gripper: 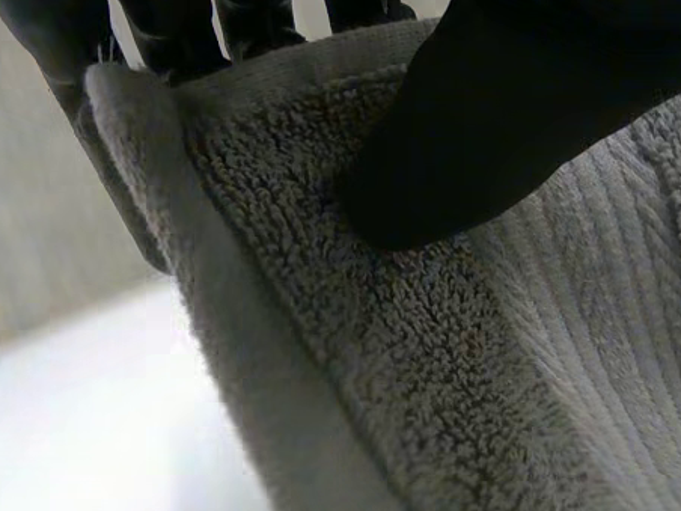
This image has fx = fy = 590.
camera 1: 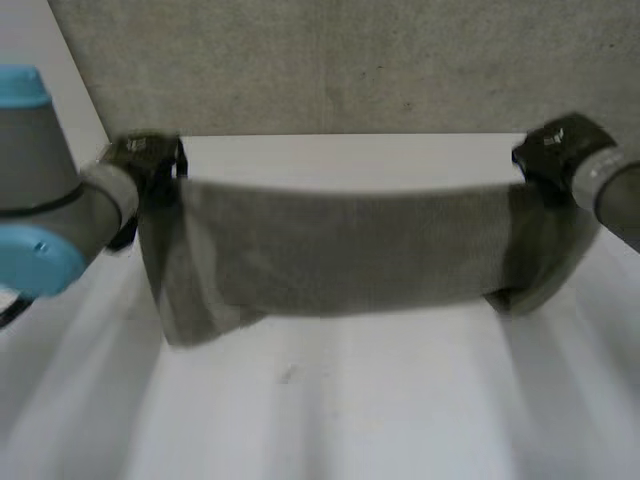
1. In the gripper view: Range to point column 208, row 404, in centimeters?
about 40 cm
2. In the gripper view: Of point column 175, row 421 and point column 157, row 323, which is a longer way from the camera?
point column 157, row 323
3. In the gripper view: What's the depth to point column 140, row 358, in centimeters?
about 50 cm
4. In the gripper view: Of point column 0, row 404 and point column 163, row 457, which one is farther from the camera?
point column 0, row 404
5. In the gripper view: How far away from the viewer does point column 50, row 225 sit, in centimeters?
about 57 cm
